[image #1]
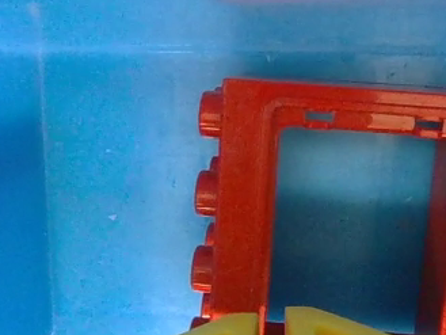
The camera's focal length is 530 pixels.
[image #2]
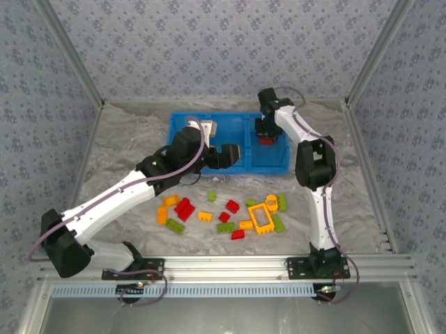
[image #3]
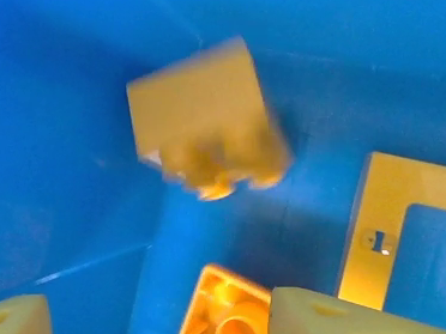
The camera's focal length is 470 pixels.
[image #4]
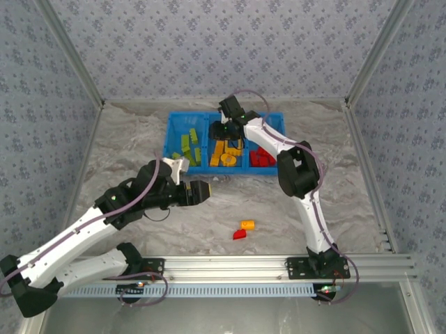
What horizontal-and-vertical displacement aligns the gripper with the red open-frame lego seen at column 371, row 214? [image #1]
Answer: Shift it 2.3 centimeters to the right and 0.3 centimeters up.
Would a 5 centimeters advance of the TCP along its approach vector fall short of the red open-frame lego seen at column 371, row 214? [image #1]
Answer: No
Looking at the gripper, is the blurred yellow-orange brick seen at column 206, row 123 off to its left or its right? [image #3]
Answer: I'd say right.
